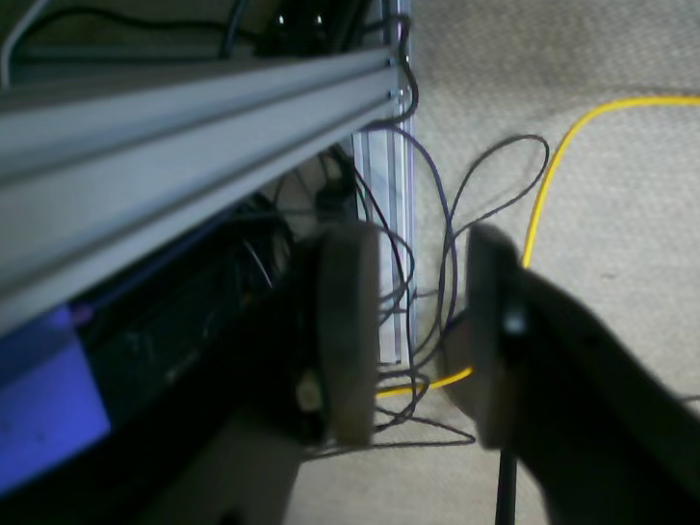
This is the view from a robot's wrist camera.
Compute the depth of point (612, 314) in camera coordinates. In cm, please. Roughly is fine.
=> Approximately 66 centimeters.
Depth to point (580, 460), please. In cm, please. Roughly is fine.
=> Approximately 7 centimeters.
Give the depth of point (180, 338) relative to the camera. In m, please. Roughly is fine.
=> Somewhere near 0.59 meters.
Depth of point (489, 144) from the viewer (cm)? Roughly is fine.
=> The camera is 63 centimeters from point (489, 144).
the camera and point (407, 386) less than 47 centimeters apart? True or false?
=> False
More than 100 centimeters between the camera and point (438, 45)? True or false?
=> False
